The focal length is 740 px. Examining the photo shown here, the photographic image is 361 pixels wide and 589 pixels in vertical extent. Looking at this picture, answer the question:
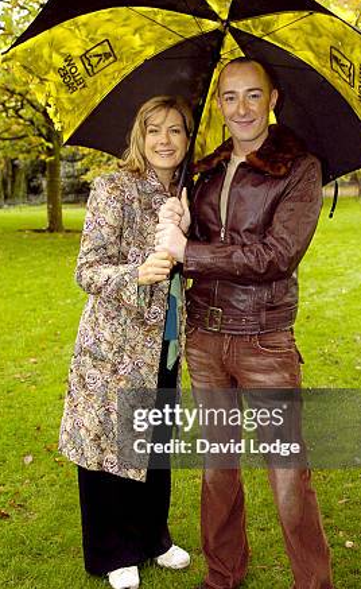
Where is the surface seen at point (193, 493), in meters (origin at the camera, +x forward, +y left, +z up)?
(5.35, -0.09, -1.44)

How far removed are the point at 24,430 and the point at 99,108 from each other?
370cm

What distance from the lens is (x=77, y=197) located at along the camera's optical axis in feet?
121

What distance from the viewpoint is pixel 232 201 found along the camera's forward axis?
11.1 ft

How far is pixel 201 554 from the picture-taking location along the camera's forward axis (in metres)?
4.45

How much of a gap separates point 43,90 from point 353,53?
1.57 m

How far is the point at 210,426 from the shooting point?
3668 millimetres

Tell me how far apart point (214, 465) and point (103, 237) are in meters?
1.26

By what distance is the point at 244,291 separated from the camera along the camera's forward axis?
337cm

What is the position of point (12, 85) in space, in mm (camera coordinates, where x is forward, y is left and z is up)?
(16112, 3627, 4520)

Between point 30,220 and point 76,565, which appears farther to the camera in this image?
point 30,220

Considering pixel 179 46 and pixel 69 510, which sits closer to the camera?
pixel 179 46

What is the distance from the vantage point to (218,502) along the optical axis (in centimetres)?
375

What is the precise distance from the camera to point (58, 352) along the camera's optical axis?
933cm

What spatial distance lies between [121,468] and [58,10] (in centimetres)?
217

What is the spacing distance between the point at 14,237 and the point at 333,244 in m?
8.10

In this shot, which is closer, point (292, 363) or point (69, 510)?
point (292, 363)

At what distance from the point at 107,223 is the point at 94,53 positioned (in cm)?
84

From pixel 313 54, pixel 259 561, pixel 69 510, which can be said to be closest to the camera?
pixel 313 54

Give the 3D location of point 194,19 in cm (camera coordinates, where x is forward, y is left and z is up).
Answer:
(341, -7, 127)

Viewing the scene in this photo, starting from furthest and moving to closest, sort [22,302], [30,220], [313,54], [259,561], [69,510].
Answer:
1. [30,220]
2. [22,302]
3. [69,510]
4. [259,561]
5. [313,54]

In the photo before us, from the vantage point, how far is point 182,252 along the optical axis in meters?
3.21

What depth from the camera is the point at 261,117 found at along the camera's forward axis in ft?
11.0
